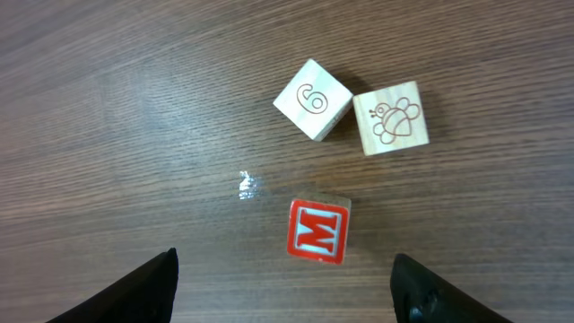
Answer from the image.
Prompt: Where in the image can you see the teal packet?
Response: no teal packet visible

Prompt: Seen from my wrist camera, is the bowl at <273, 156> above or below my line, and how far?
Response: no bowl in this image

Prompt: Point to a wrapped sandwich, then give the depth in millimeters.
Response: wrapped sandwich not found

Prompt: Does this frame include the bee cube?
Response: yes

